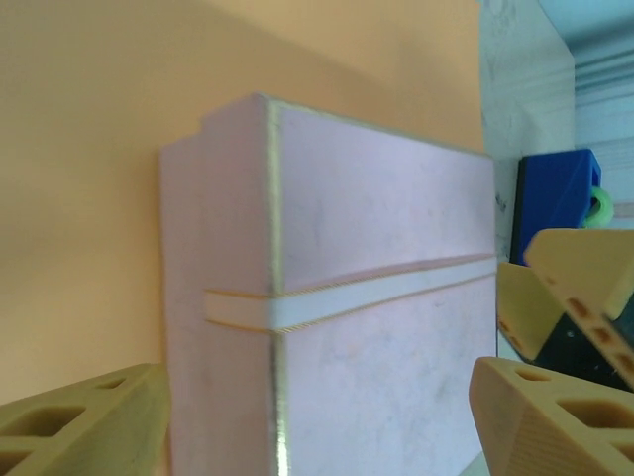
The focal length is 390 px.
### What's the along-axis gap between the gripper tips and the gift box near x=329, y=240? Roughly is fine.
3 centimetres

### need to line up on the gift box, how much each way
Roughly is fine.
0 centimetres right; 2 centimetres up

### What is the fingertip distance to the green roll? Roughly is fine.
42 centimetres

